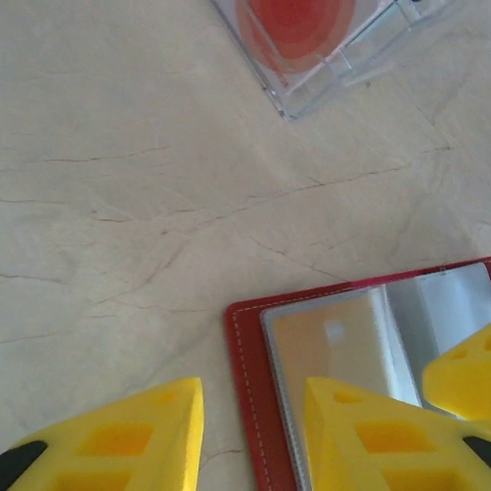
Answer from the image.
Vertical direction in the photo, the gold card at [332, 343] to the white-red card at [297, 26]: up.
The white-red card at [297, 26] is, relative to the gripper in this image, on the right.
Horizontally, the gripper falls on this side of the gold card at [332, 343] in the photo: left
